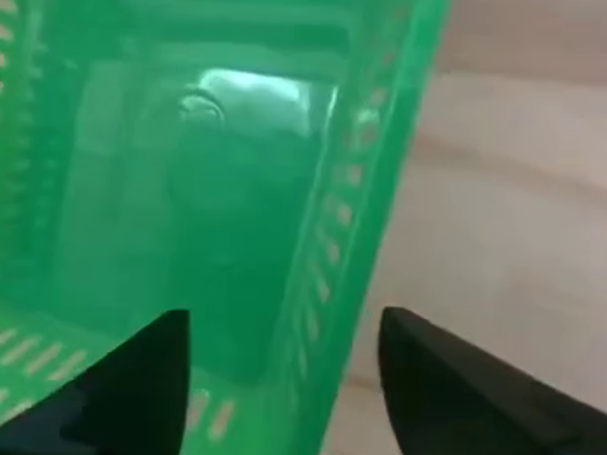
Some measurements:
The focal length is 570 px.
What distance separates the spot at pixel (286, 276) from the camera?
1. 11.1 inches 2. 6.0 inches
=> 2
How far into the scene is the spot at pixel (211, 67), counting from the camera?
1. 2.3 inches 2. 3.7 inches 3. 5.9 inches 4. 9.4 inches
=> 3
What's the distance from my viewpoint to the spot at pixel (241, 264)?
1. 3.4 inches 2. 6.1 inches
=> 2
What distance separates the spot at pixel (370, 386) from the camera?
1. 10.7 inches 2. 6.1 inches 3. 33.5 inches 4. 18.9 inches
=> 2
